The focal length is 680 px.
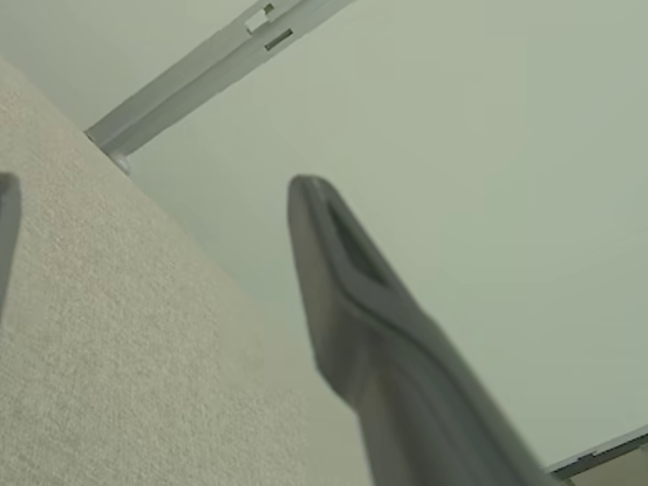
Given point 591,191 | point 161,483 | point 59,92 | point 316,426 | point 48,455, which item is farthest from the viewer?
point 591,191

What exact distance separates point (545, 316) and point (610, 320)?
9.9cm

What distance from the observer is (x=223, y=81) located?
0.779 metres

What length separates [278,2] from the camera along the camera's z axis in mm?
734

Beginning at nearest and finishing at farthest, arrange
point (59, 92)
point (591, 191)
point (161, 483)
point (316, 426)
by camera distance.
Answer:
point (161, 483) < point (316, 426) < point (59, 92) < point (591, 191)

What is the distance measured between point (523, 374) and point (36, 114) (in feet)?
3.240

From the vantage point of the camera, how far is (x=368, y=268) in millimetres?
93

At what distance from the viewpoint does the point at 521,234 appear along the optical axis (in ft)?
3.365

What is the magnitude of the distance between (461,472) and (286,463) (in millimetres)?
406

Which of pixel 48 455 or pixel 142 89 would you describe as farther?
pixel 142 89

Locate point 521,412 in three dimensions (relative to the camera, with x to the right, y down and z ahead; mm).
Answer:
(308, 273, 1271)

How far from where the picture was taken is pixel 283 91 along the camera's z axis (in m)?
0.809

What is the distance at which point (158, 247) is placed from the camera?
1.500ft

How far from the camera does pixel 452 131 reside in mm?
896

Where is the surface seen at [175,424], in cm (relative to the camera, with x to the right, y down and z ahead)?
(-7.6, 9.5, 35.5)

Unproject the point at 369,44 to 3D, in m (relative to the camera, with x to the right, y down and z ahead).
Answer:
(0.053, -0.228, 0.798)

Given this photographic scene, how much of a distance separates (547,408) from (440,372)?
4.166 ft

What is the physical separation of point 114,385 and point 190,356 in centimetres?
9.0

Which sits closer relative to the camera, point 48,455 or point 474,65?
point 48,455

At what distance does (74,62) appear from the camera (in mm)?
709

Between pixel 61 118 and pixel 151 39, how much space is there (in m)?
0.312

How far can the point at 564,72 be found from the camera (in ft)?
2.876

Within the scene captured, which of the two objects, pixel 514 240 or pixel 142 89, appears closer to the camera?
pixel 142 89
